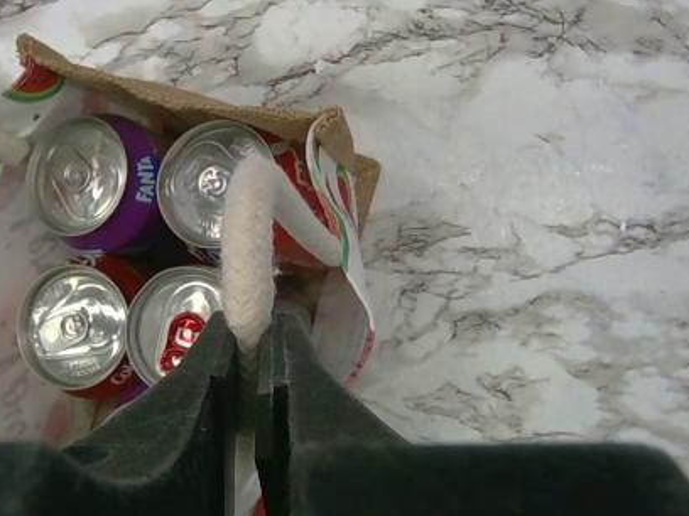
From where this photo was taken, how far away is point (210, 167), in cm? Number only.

27.2

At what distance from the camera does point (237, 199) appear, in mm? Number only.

134

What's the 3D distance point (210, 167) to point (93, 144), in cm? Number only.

5.6

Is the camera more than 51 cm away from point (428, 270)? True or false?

False

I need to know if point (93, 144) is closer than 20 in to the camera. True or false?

True

